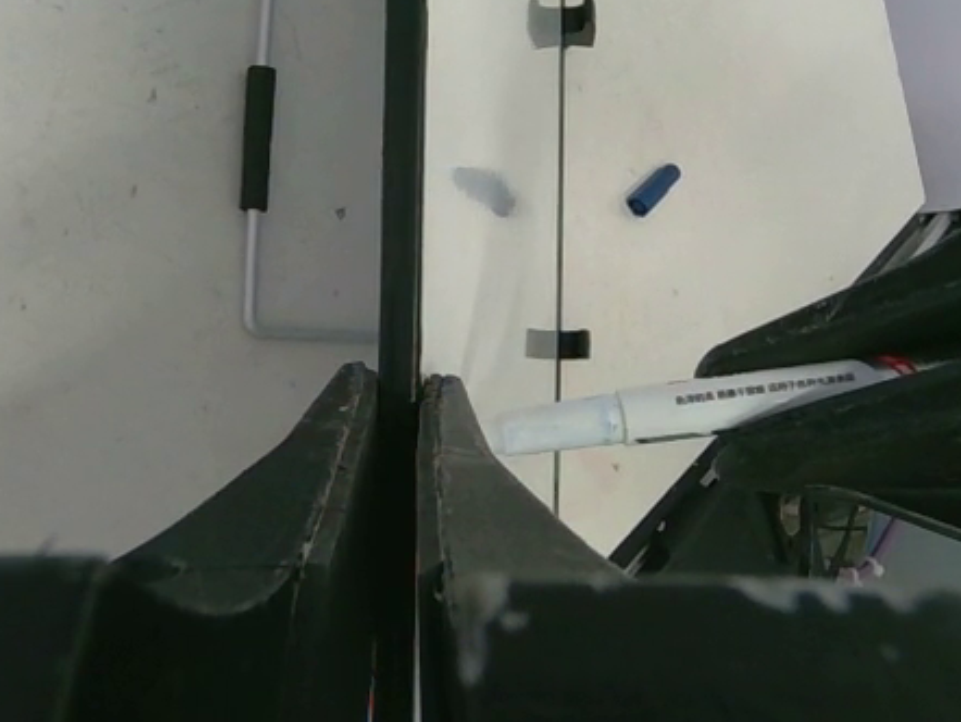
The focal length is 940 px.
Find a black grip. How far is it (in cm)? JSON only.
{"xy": [257, 122], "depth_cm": 34.2}
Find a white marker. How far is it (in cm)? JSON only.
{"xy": [699, 405], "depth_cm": 16.4}
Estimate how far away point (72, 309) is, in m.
0.29
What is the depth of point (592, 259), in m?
0.48
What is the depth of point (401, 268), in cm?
13.4
